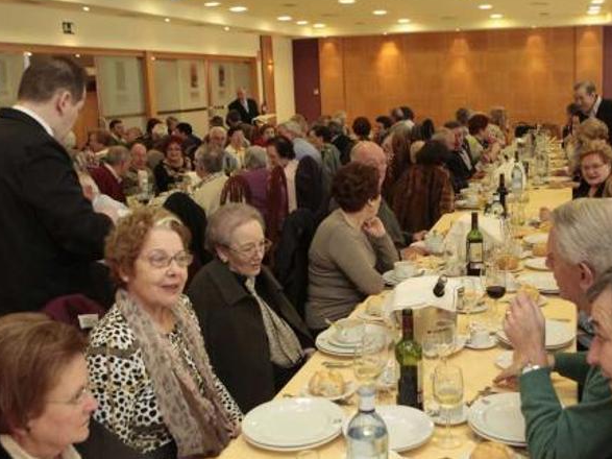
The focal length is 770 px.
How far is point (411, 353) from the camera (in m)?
2.24
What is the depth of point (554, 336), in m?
2.81
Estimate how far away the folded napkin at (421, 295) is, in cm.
269.1
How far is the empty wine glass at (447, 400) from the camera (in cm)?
211.9
